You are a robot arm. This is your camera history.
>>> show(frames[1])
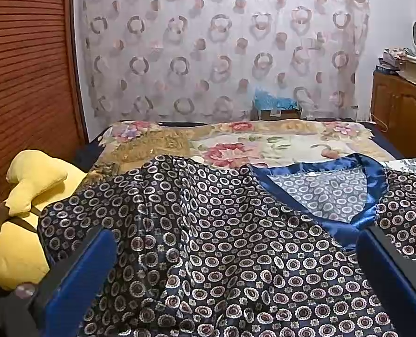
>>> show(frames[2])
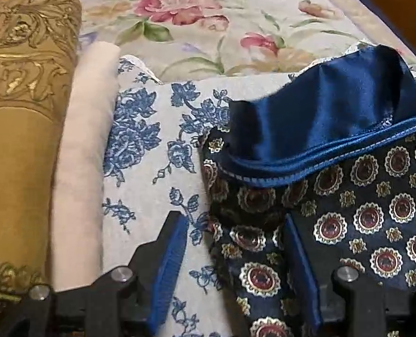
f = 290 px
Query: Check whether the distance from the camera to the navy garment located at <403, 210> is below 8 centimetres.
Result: no
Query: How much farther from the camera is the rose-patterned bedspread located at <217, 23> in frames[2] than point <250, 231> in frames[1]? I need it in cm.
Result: 35.3 centimetres
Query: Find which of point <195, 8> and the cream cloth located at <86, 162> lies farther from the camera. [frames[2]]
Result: point <195, 8>
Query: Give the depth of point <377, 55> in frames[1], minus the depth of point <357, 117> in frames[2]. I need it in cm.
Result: 187.1 centimetres
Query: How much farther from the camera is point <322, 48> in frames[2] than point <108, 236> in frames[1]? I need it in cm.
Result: 55.6 centimetres
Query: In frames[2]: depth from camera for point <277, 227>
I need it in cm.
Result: 12.3 centimetres
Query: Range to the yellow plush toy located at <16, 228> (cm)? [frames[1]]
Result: 48.1 centimetres
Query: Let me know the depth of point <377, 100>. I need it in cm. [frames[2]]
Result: 11.2 centimetres
